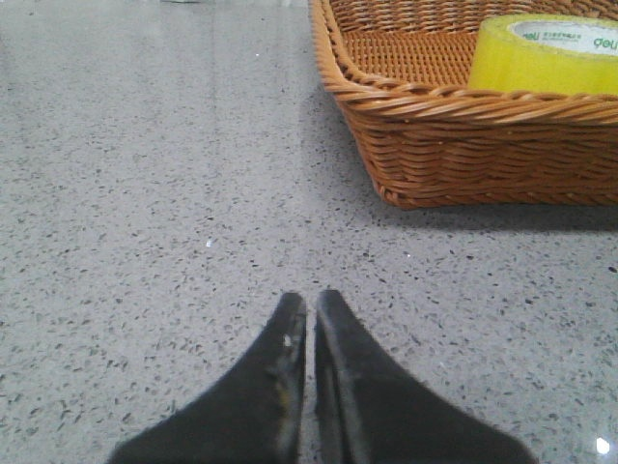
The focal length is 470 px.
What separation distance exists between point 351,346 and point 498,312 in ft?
0.388

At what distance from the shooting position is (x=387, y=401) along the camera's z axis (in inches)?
2.60

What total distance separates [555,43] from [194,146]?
0.232 m

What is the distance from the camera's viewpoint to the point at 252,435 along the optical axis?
0.054 metres

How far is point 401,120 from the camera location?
0.596 ft

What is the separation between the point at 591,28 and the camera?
292 mm

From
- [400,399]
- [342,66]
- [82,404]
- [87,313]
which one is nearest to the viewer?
[400,399]

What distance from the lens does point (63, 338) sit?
16.5cm

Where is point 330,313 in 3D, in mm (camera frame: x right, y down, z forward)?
(4, 21, 97)

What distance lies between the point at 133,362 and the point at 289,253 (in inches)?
2.97

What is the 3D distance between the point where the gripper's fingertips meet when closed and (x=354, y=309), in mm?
67

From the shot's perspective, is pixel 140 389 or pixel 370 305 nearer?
pixel 140 389

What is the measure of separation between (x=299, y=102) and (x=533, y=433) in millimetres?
255

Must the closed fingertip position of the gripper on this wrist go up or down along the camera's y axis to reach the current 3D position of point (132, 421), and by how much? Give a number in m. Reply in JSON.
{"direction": "down", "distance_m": 0.029}

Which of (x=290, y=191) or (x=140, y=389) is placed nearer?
(x=140, y=389)

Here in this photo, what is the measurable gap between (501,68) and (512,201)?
0.075 m

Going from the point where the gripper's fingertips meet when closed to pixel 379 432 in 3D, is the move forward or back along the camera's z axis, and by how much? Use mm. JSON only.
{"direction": "back", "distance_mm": 60}

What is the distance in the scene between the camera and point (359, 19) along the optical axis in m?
0.447

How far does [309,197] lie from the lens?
241 millimetres

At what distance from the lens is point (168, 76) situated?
37.6 cm

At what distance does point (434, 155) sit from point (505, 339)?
0.076 meters

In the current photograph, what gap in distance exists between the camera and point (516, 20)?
0.294m

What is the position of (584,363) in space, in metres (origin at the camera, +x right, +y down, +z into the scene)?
(0.094, 0.051, 0.164)

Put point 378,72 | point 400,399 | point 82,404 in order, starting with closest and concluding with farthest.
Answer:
point 400,399, point 82,404, point 378,72

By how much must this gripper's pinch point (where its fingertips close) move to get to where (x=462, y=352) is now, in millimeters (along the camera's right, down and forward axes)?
(53, 15, 50)

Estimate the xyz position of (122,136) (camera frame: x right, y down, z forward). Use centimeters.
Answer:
(-11.4, -4.6, 29.0)

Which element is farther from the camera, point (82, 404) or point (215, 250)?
point (215, 250)
